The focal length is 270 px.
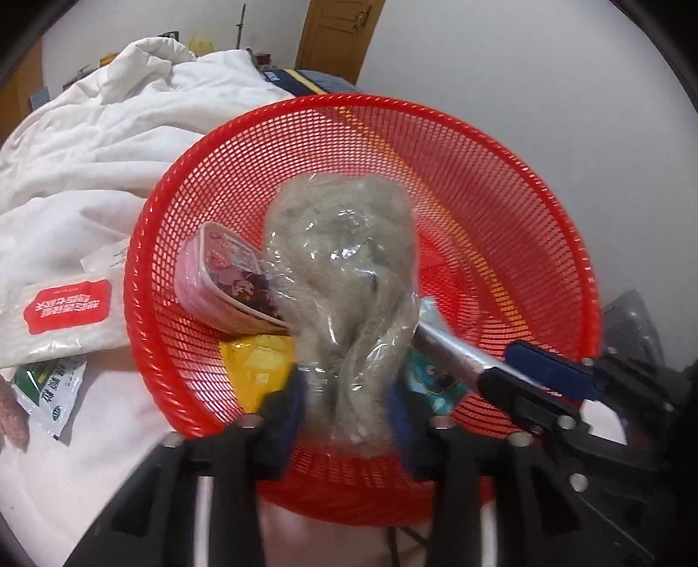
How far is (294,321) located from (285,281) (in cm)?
2.4

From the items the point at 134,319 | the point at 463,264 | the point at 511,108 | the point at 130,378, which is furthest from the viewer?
the point at 511,108

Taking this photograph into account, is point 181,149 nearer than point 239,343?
No

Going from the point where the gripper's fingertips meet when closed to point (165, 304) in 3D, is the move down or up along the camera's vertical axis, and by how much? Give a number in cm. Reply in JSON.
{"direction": "up", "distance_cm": 3.3}

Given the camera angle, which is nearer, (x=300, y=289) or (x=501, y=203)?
(x=300, y=289)

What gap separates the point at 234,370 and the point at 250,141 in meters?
0.188

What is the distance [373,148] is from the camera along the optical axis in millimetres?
250

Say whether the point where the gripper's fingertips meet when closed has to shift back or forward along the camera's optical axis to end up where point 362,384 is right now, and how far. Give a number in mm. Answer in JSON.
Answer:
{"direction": "back", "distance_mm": 24}

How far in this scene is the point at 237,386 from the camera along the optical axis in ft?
0.422

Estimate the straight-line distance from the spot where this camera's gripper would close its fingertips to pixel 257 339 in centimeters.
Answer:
5.7

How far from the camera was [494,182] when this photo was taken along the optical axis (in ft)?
0.730

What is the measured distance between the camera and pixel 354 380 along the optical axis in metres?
0.108

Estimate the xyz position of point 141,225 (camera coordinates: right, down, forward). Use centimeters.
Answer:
(-12.5, -4.6, 12.5)

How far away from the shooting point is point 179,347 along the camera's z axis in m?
0.117

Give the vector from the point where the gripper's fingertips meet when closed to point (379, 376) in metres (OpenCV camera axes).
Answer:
(0.015, -0.003, -0.023)

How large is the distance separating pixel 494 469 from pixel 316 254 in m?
0.125

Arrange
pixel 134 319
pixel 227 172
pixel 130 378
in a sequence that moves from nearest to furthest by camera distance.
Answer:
pixel 134 319, pixel 130 378, pixel 227 172

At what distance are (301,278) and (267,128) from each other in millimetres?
163

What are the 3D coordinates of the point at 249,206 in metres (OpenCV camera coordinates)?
(-0.083, -0.081, 0.212)

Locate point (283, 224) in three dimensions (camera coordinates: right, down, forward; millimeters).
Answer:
(-35, -44, 148)

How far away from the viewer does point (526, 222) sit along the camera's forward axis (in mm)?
205

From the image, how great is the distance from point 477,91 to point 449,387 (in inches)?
50.37

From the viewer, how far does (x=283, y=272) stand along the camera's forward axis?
14.0 centimetres

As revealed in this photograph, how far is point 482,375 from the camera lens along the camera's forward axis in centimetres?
10.8

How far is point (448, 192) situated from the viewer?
260mm

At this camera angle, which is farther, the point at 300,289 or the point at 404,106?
the point at 404,106

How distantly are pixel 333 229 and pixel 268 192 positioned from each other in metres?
0.115
